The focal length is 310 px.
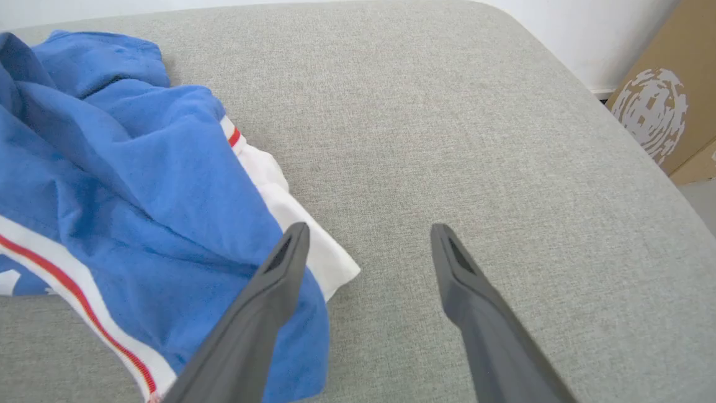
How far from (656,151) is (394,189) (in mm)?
737

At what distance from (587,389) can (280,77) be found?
0.999 ft

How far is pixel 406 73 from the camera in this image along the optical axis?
0.281m

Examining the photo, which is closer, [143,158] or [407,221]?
[143,158]

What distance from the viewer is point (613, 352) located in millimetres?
166

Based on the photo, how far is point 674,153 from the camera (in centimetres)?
57.2

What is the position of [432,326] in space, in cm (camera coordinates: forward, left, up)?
(17.0, -4.1, -6.9)

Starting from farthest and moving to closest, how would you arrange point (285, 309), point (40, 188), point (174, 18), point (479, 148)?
point (174, 18) → point (479, 148) → point (40, 188) → point (285, 309)

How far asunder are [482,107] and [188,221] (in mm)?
237

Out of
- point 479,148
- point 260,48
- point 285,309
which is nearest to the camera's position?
point 285,309

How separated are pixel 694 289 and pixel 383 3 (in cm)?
42.0

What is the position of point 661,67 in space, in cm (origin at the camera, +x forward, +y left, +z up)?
(56.6, -62.0, 27.4)

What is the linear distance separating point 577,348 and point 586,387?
0.064 ft

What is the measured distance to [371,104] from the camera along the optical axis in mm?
251

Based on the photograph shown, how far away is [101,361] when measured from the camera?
6.16 inches

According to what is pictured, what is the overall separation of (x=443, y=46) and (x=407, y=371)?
30.7 centimetres

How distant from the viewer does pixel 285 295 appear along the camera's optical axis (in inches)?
3.36

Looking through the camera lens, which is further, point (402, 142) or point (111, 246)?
point (402, 142)

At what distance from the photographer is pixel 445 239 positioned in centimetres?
9.8

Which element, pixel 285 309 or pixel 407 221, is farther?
pixel 407 221

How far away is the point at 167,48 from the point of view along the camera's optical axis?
29.7cm

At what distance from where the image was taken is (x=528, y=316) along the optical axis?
174 mm

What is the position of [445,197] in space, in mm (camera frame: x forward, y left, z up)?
(206, -59, 2)
